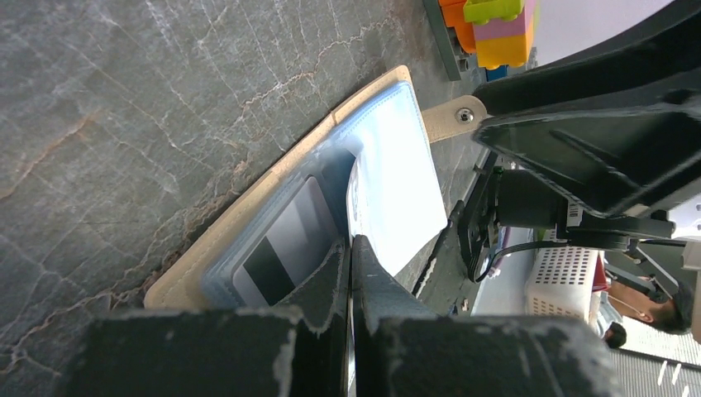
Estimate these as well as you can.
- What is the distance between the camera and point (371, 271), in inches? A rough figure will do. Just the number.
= 4
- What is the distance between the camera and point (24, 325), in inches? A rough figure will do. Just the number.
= 3
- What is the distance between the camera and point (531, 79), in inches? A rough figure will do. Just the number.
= 8
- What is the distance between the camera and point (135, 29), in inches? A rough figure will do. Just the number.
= 4
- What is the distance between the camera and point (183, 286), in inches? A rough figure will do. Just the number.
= 4
